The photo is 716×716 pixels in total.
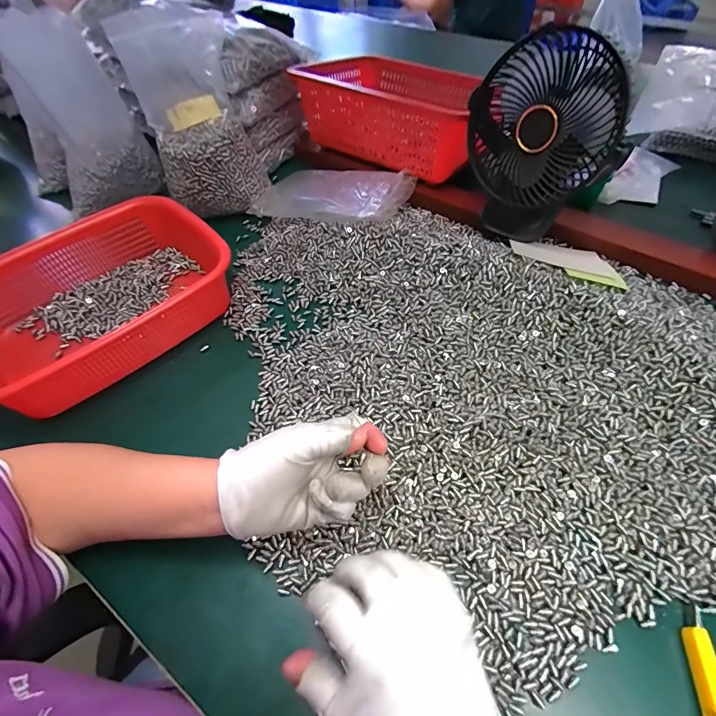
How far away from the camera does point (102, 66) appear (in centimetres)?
64.6

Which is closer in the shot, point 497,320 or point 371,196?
point 497,320

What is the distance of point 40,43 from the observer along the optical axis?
53.3 centimetres

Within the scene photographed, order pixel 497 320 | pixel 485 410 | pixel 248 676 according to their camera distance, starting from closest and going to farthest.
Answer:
1. pixel 248 676
2. pixel 485 410
3. pixel 497 320

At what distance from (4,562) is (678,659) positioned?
1.479ft

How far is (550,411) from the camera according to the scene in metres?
0.35

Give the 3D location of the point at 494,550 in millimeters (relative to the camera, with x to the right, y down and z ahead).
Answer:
(108, 153, 286)

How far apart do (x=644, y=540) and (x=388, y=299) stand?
33.0cm

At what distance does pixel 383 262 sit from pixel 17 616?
1.482 ft

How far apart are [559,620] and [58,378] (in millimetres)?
463

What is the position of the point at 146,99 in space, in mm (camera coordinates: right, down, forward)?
(-300, -361, 553)

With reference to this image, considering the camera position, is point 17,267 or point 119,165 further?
point 119,165

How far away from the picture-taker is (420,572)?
0.22 meters

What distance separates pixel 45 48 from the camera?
546 millimetres

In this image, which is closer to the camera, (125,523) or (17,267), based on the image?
(125,523)

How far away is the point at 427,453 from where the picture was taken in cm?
33.3

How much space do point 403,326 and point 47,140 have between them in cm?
62.0

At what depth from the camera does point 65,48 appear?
0.57 m

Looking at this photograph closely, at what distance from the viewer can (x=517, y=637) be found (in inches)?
10.02

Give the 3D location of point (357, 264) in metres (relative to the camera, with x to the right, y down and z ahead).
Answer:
(-0.001, -0.114, 0.478)

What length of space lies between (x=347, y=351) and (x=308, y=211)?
0.838 ft

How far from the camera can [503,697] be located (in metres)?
0.23

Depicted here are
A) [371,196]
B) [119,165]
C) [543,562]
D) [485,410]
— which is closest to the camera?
[543,562]
